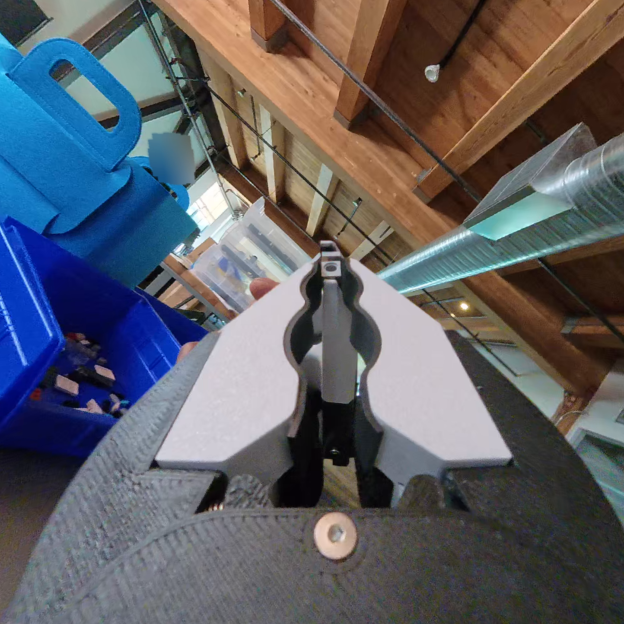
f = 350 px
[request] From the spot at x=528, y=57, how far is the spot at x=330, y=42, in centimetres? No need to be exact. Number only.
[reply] 202
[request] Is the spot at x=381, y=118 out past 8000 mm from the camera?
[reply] No
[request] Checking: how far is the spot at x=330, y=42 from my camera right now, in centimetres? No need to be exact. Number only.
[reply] 339
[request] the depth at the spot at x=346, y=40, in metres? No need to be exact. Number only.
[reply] 3.21
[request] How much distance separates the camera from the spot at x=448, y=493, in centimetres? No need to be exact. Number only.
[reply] 6
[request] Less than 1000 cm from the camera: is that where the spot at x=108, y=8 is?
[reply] Yes
